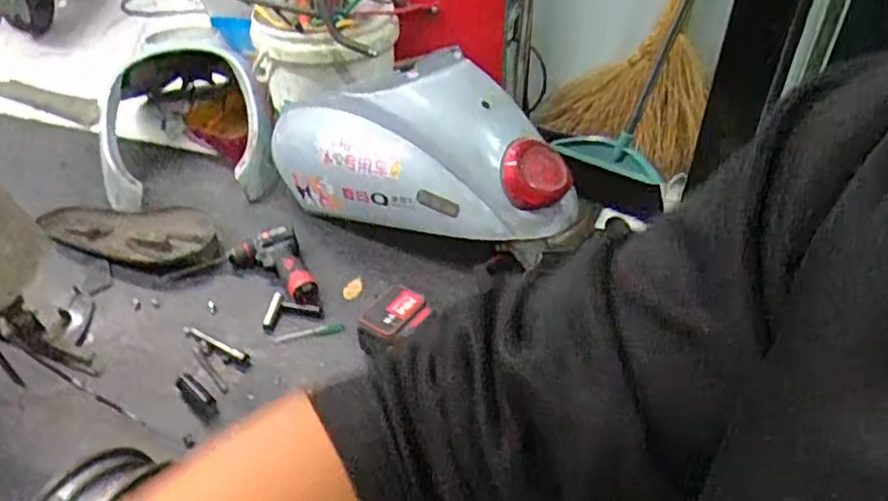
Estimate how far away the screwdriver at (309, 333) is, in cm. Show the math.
Edges: (273, 340), (345, 326)
Real span across the line of sight: about 13.0 cm
Span in the image = sqrt((345 - 273)^2 + (340 - 326)^2) = 73 px
Focal length: about 650 px
Depth = focal length * real span / span in the image = 650 * 13.0 / 73 = 115.8 cm
